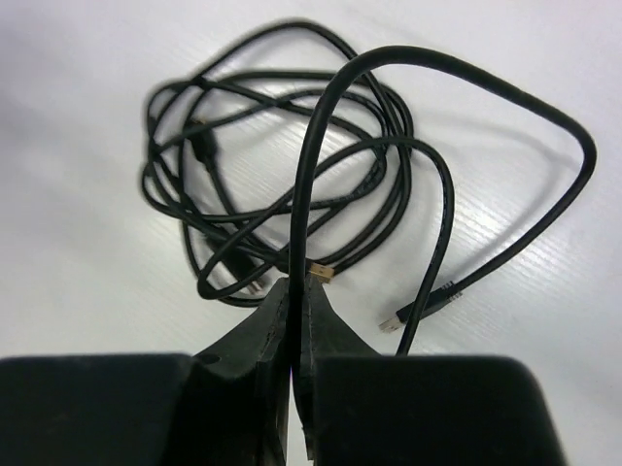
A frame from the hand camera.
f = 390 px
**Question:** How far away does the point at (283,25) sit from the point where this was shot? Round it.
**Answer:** 0.22 m

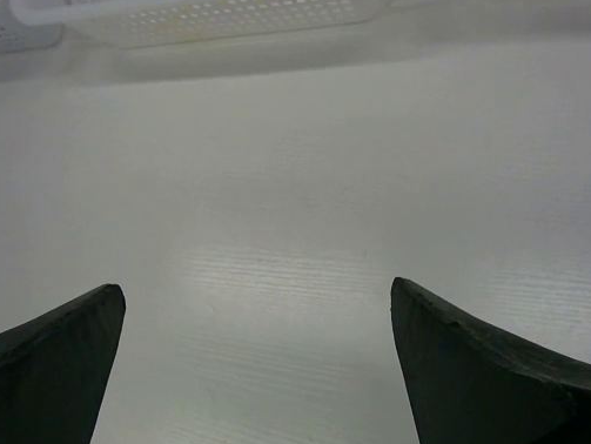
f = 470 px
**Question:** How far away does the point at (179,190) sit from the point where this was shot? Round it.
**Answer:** 0.42 m

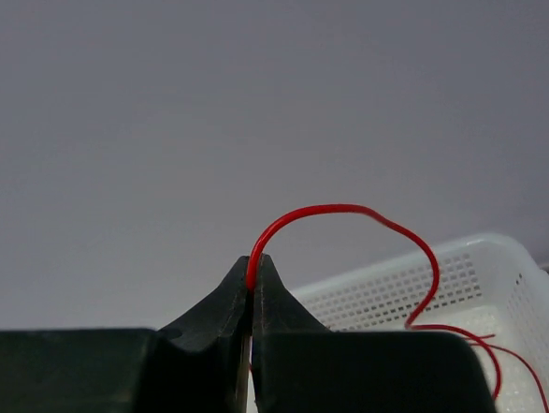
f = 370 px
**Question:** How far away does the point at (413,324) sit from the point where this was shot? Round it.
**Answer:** 0.49 m

